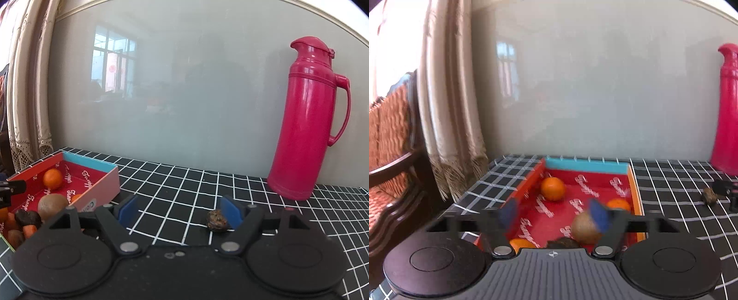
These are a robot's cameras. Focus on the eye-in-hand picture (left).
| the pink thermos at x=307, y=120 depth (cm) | 29.1 |
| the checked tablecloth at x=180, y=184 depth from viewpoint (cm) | 38.4 |
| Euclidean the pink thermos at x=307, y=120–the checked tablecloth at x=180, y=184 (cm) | 32.1 |
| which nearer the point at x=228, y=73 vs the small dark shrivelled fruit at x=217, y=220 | small dark shrivelled fruit at x=217, y=220 |
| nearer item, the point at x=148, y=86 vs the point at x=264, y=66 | point at x=264, y=66 |
